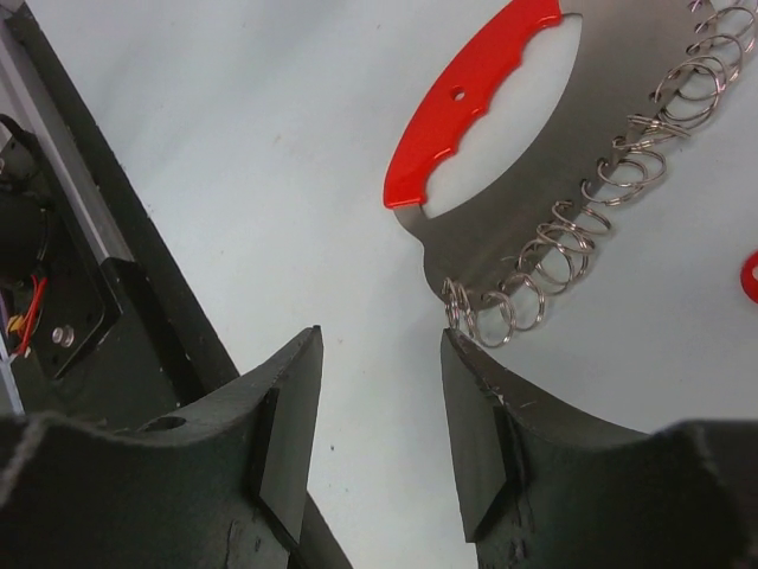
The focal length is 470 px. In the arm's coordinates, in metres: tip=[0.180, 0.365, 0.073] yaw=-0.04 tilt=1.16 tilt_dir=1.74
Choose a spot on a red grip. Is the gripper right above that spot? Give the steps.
Red grip: at (458, 97)
Spot straight below the gripper: (438, 352)
Error right in the picture ≈ 0.016 m
Error up in the picture ≈ 0.114 m
Picture right, in the arm's axes = (cos(yaw), sin(yaw)) = (cos(-0.04), sin(-0.04)) = (0.999, -0.040)
Picture up, in the arm's axes = (-sin(yaw), cos(yaw)) = (0.040, 0.999)
Move = error right × picture right + error up × picture up = 0.016 × (0.999, -0.040) + 0.114 × (0.040, 0.999) = (0.021, 0.113) m
New position = tip + move = (0.180, 0.365) + (0.021, 0.113) = (0.201, 0.478) m
Distance to move = √(0.021² + 0.113²) = 0.115 m
Lined up (within 0.02 m)? 0.115 ≥ 0.02, so no
